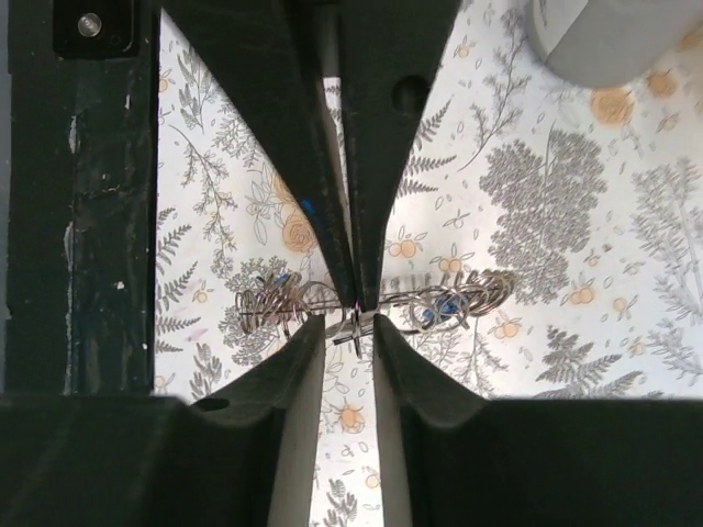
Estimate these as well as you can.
Q1. how far past the spot at pixel x=353, y=188 is the spot at pixel x=435, y=328, depth-wise
Report lengths in centimeters.
A1. 20.8 centimeters.

Q2. Is the spot at pixel x=653, y=345 farther from the camera than the spot at pixel x=335, y=268, or is it the other way around?
A2. The spot at pixel x=653, y=345.

Q3. How far away does the spot at pixel x=621, y=110 sit from the point where this was shot? Report lengths in centimeters.
A3. 31.5 centimeters.

Q4. What depth does the camera see the spot at pixel x=309, y=288 at? Report lengths in centimeters.
A4. 32.6 centimeters.

Q5. How far off is the spot at pixel x=479, y=219 from whoever took this picture? Report lengths in centimeters.
A5. 31.9 centimeters.

